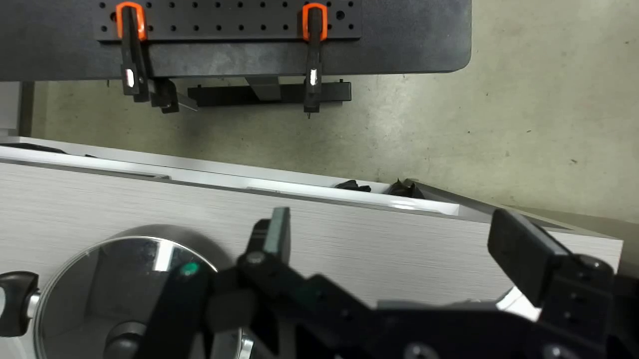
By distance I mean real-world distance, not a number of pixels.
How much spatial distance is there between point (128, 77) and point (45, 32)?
0.137 m

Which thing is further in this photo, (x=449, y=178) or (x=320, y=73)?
(x=449, y=178)

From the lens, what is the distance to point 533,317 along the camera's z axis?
60.3 centimetres

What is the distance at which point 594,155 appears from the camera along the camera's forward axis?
1507 millimetres

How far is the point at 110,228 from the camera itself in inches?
21.57

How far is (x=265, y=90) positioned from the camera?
1133 mm

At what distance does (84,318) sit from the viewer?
0.463 metres

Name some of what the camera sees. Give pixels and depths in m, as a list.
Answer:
- lid (125, 284): 0.455 m

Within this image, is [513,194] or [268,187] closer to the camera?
[268,187]

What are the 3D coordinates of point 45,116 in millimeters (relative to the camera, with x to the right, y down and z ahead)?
(-1047, -243, 1398)

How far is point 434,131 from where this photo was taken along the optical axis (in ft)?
4.817

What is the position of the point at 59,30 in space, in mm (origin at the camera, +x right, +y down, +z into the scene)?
(-301, -173, 424)

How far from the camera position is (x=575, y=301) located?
9.1cm

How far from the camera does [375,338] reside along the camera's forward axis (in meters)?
0.077

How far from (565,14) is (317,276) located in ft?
5.917

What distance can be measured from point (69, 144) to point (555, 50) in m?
1.876

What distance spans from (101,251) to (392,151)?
117.7 cm

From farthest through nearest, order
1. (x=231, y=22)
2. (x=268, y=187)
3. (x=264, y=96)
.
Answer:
(x=264, y=96)
(x=268, y=187)
(x=231, y=22)
